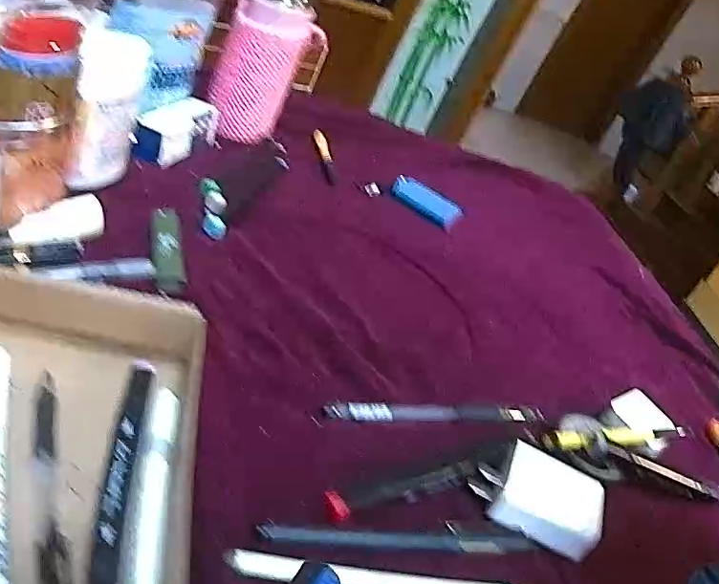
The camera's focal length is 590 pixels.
Q1. Guess how far the spot at (334, 547) is from the lens.
A) 0.251 m
B) 0.481 m
A1. A

Q2. What's the depth of the spot at (448, 546) in this frame?
A) 0.266 m
B) 0.454 m
A2. A

Q3. Depth-wise, which is further back, the spot at (511, 134) or the spot at (187, 256)?
A) the spot at (511, 134)
B) the spot at (187, 256)
A3. A

Q4. dist the spot at (448, 546) to the spot at (97, 118)?
A) 0.376 m
B) 0.157 m
C) 0.243 m
A4. A

Q5. Range to the spot at (607, 402)?
A) 0.426 m
B) 0.860 m
C) 0.211 m
D) 1.737 m
A5. A

